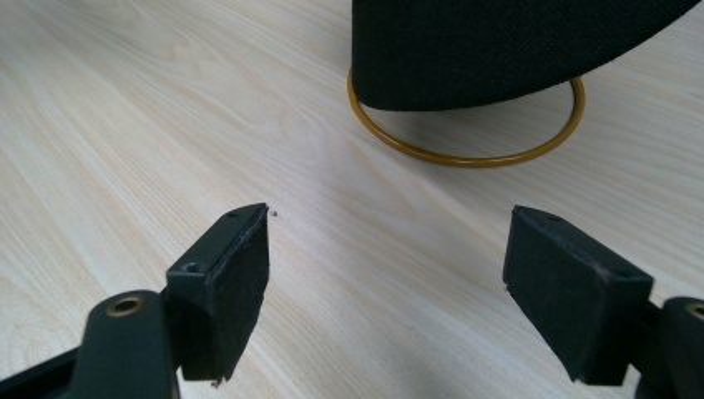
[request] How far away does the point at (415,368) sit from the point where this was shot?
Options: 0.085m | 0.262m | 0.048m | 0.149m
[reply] 0.149m
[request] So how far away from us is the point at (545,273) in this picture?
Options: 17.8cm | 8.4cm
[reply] 8.4cm
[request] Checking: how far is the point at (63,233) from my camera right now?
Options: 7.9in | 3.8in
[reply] 7.9in
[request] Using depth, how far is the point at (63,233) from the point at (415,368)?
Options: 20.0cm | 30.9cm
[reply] 20.0cm
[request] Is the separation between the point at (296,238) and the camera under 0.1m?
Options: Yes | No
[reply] No
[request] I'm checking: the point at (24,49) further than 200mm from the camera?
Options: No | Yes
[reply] Yes
